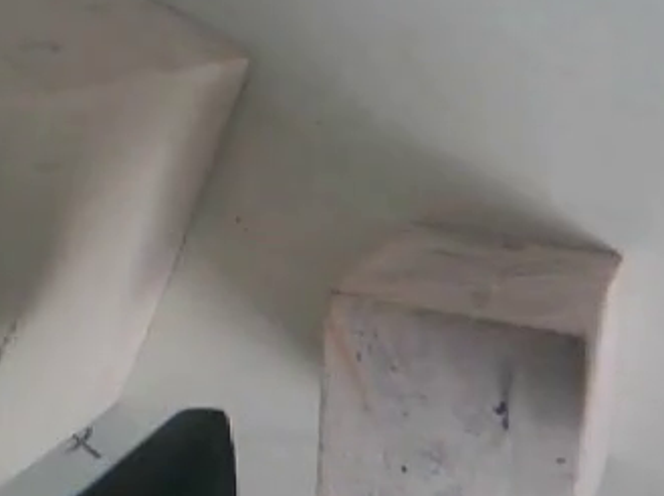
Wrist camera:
Input: Is the small pale wooden cube at pixel x=463, y=392 more or less of a hazard to an arm working on the left side of the view than to one on the right?
Output: less
Input: If this image were displayed normally, would the small pale wooden cube at pixel x=463, y=392 show up on the left or right half?
Output: right
Input: Would it be wrong to say the large pale wooden cube at pixel x=31, y=113 is in the left half of the picture?
Output: no
